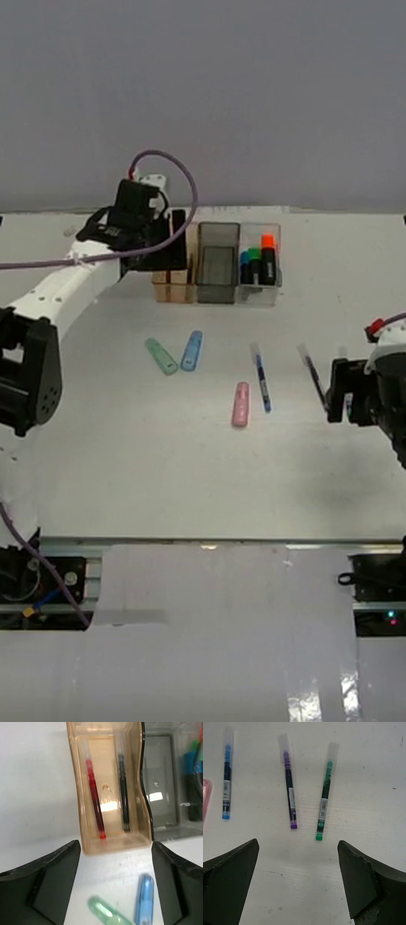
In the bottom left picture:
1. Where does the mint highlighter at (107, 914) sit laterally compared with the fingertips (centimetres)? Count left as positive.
1.6
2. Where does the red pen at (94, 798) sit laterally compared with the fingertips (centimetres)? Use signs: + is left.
3.3
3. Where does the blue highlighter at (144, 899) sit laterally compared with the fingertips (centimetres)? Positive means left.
-4.2
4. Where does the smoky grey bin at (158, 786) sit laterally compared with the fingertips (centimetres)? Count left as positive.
-6.3
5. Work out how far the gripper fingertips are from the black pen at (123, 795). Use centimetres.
11.2
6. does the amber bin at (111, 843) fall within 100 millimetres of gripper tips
yes
